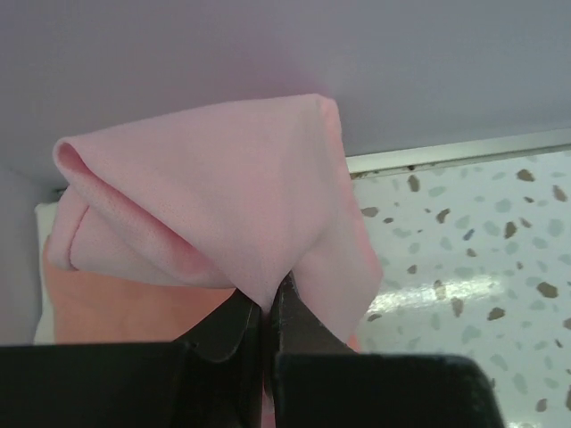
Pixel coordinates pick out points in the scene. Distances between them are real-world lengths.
Q: Can you measure the spot at pixel (537, 47) to the spot at pixel (509, 165)? Round it. Reply in plain English.
A: I'd say 0.17 m.
Q: Camera-to-spot at pixel (509, 165) range? Round it. Reply in plain English.
A: It's 0.40 m away.
Q: Estimate how far the spot at pixel (12, 296) lies from the spot at pixel (294, 25) in the physical scene. Round it. Reply in plain English.
A: Estimated: 0.34 m.
Q: What's the camera depth reading for the spot at pixel (12, 296)? Round it. Reply in plain English.
A: The depth is 0.32 m.
Q: Measure the straight-line distance from the spot at pixel (395, 345) to the spot at pixel (377, 322). Round it. Reply in plain English.
A: Straight line: 0.03 m.
